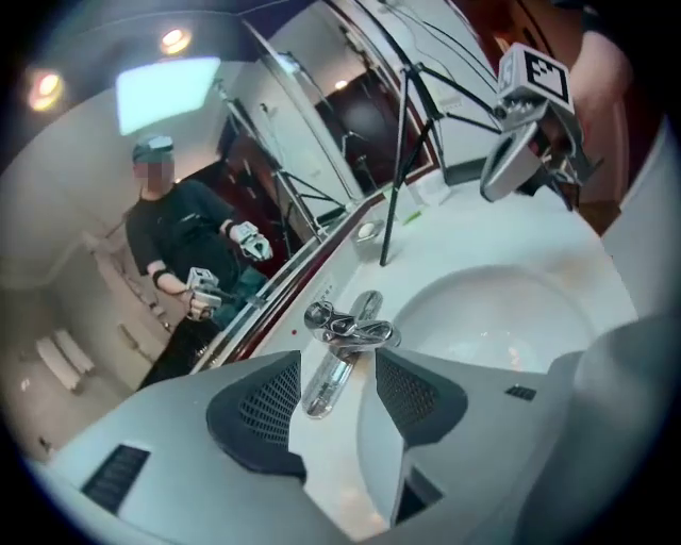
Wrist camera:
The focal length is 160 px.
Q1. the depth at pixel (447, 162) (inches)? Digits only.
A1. 20

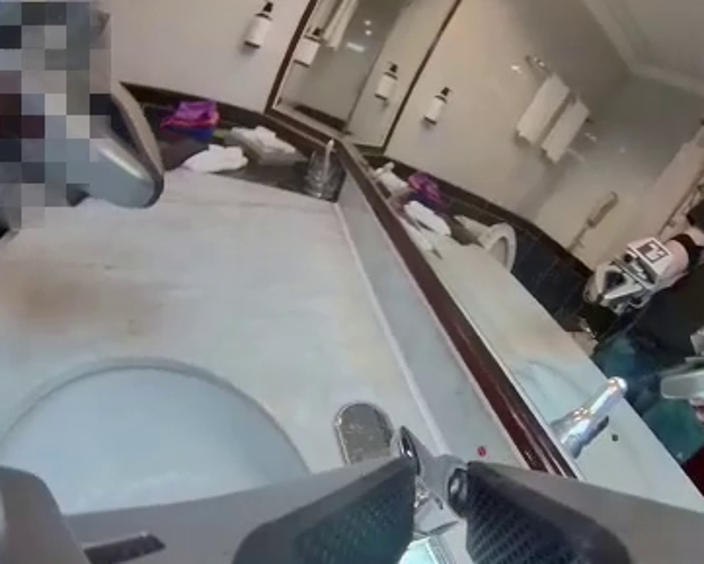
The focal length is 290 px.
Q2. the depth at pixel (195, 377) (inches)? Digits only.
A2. 12

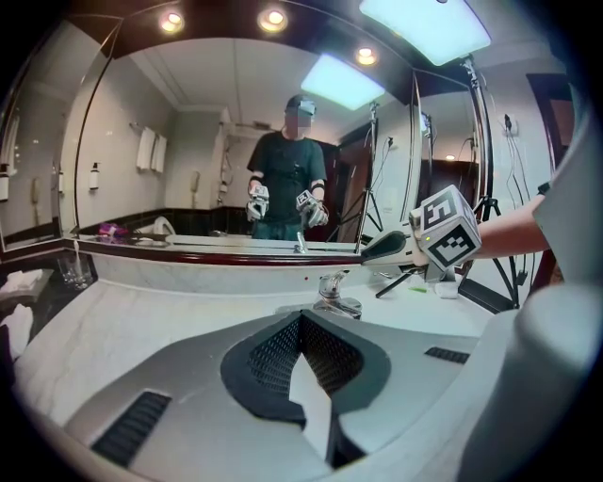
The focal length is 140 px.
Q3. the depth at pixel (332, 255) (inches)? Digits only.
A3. 18

